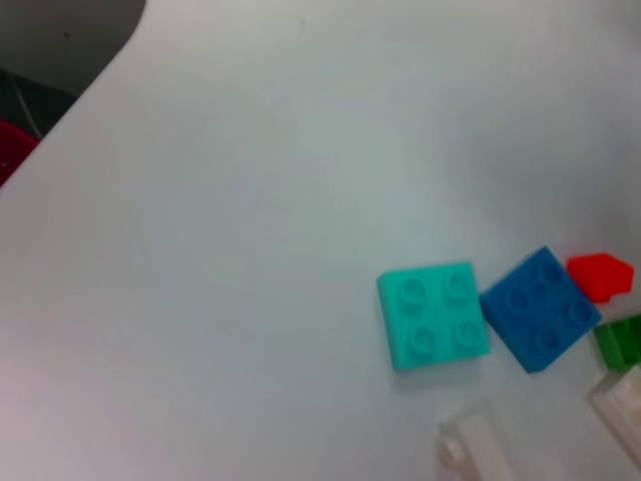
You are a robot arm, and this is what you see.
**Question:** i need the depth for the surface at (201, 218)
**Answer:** Approx. 200 mm

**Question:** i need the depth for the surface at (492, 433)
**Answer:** Approx. 190 mm

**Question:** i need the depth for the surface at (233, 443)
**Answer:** Approx. 183 mm

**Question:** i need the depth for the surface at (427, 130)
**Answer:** Approx. 226 mm

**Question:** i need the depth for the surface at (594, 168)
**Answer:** Approx. 235 mm

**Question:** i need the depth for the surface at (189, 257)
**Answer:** Approx. 196 mm

